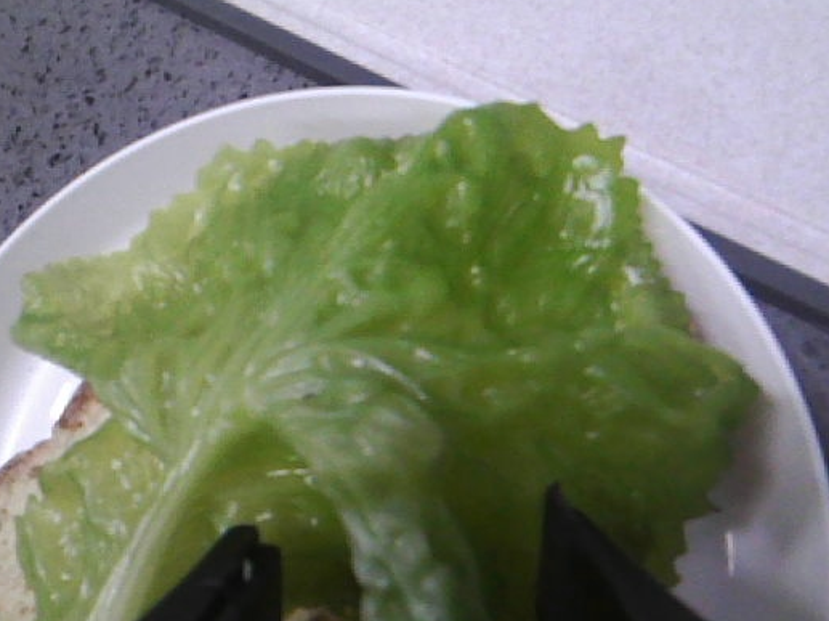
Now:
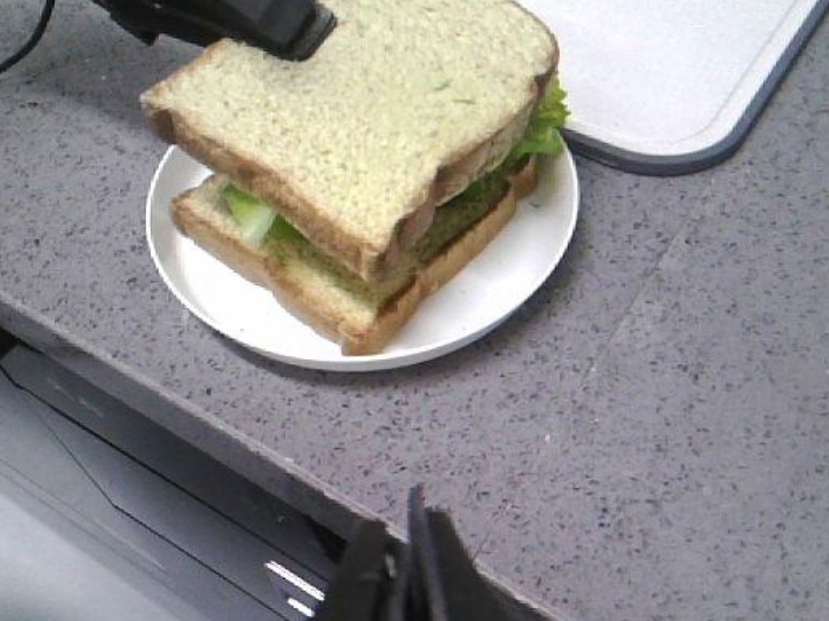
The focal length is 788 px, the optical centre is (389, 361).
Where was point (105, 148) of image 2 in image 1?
out of view
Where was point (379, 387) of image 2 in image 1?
out of view
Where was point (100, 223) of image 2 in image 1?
out of view
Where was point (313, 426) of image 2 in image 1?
out of view
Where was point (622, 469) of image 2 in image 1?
out of view
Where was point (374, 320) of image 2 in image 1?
out of view
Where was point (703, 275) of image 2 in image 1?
out of view
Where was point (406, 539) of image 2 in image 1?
on the gripper
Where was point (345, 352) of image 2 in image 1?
out of view
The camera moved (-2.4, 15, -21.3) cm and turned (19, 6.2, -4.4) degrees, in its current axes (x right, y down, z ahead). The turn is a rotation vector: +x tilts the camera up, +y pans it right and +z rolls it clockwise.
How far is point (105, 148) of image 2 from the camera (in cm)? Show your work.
Same point in image 1: out of view, so can't triangulate
Depth by eye ≈ 39.2 cm
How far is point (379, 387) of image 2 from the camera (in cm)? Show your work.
Same point in image 1: out of view, so can't triangulate
Depth by eye ≈ 30.5 cm
